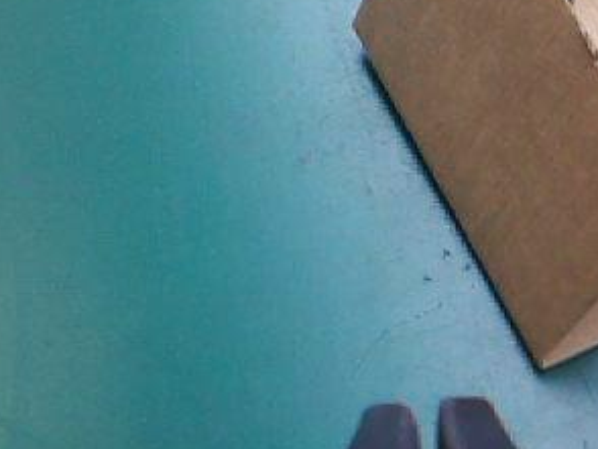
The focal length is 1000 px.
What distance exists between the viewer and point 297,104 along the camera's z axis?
437mm

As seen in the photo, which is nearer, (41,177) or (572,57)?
(572,57)

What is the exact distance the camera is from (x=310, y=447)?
36.4 cm

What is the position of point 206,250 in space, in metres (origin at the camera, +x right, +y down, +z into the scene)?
(-0.037, 0.011, 0.411)

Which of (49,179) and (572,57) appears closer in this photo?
(572,57)

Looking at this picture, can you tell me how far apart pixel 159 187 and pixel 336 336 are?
0.10m

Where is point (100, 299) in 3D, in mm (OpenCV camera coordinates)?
(-77, 30, 409)

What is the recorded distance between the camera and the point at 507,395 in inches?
14.13

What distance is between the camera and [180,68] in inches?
18.05

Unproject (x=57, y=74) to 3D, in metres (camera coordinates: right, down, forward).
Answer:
(-0.107, -0.068, 0.468)

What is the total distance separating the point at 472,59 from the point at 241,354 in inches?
5.55

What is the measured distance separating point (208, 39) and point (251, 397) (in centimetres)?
17.3

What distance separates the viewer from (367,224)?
15.85 inches

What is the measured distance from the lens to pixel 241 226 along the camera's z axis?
41.3 cm

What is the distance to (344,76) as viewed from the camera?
0.44m

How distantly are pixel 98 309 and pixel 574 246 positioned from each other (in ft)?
0.62

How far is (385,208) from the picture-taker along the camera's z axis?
0.41m

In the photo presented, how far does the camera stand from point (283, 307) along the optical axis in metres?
0.39

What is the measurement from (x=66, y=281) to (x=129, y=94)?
0.300 feet

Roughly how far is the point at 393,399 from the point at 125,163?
15.7cm
